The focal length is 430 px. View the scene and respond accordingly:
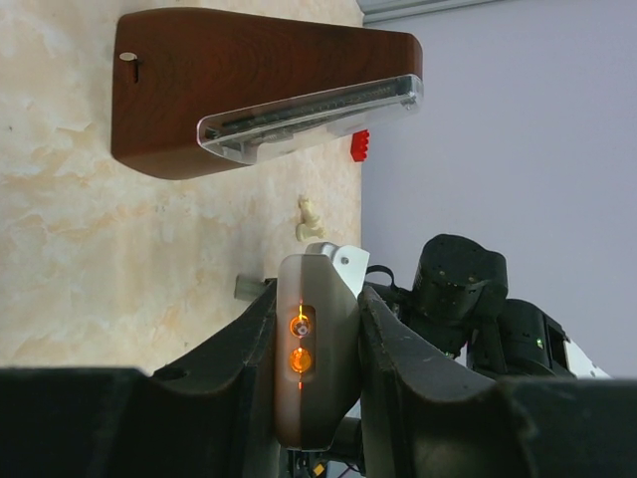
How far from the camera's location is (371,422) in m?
0.088

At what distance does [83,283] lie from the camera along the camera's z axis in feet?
0.890

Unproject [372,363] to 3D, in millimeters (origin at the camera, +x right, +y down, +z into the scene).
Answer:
(11, 26, 89)

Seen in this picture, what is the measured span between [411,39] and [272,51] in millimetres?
83

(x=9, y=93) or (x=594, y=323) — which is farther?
(x=594, y=323)

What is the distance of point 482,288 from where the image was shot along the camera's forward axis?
0.336 m

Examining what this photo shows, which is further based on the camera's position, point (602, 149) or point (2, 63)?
point (602, 149)

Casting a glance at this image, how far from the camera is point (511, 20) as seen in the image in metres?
0.817

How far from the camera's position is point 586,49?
0.771m

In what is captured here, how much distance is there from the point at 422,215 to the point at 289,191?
0.408 m

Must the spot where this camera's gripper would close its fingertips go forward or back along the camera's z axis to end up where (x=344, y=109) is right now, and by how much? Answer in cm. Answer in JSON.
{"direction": "forward", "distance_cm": 11.0}

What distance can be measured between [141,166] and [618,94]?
82.2 cm

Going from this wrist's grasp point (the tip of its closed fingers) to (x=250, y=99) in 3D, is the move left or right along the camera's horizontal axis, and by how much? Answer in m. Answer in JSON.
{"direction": "left", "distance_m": 0.043}

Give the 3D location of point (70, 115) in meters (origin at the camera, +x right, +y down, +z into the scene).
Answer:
(-0.152, -0.076, 0.261)

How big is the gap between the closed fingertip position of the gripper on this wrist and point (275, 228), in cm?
37.2

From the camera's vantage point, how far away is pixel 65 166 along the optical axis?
259 mm

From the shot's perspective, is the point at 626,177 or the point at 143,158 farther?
the point at 626,177

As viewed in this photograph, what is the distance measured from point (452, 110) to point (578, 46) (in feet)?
0.796

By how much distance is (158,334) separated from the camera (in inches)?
13.20

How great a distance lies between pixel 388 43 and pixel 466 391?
0.227m

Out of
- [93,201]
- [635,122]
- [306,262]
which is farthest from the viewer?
[635,122]

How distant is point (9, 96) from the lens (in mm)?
228

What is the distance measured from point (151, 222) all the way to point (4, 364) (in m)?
0.133

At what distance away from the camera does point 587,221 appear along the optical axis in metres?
0.768

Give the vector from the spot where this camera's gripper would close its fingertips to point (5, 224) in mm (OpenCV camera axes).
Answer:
(-167, -27, 78)

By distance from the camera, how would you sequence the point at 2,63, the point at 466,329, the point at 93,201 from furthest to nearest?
the point at 466,329 > the point at 93,201 > the point at 2,63

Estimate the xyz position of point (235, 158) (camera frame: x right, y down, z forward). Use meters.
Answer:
(-0.060, -0.058, 0.313)
